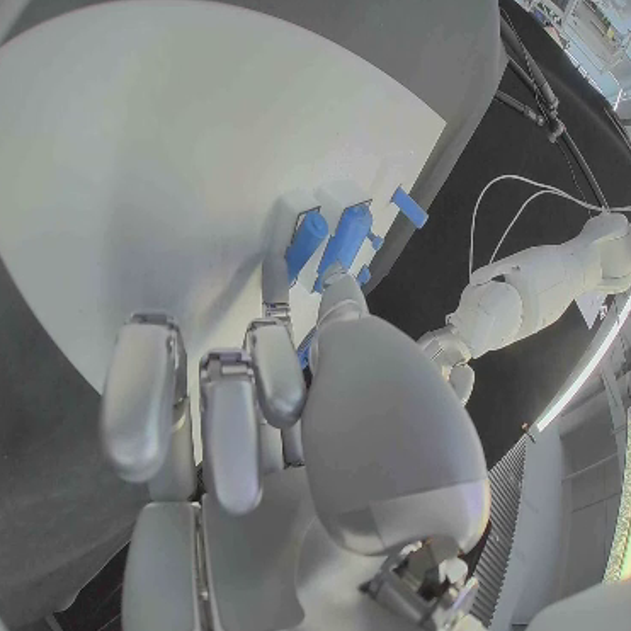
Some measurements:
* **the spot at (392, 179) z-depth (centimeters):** 21.3
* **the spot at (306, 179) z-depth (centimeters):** 11.7
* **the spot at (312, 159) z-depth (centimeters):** 10.9
